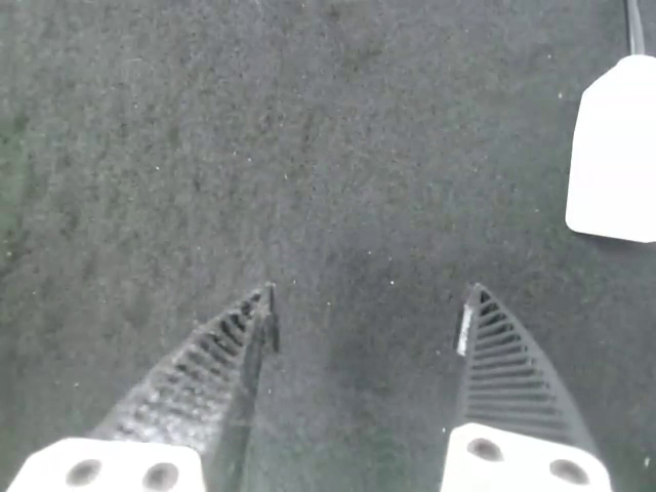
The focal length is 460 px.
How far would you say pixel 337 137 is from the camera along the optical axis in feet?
0.52

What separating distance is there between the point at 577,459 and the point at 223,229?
0.12 metres

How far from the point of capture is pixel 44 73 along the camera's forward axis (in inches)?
6.66

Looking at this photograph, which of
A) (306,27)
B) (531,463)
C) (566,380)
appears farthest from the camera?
(306,27)

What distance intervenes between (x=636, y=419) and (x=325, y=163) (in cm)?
12.4

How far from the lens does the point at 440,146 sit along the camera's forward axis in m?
0.15

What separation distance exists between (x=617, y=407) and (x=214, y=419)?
0.12 m

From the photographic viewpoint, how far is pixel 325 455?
146 mm

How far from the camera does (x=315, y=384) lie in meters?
0.15

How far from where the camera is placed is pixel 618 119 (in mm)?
146

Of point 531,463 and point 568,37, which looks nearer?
point 531,463

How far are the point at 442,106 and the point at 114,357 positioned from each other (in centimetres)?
13.7

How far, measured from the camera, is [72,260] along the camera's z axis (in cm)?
16.0

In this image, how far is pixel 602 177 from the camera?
146 mm

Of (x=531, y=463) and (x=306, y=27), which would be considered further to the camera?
(x=306, y=27)

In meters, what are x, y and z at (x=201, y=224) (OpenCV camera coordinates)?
(-0.041, -0.005, 0.158)

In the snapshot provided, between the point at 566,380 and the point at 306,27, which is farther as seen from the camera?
the point at 306,27

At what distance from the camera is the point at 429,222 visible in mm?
152

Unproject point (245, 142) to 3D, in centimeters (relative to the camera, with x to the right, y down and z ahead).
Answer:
(-2.6, -3.3, 16.0)

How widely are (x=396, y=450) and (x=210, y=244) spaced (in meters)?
0.09

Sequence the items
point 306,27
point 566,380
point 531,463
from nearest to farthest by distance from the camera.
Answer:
point 531,463
point 566,380
point 306,27

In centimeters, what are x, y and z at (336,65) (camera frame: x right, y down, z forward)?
(0.5, -6.0, 16.1)

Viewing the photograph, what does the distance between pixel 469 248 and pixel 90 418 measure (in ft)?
0.44
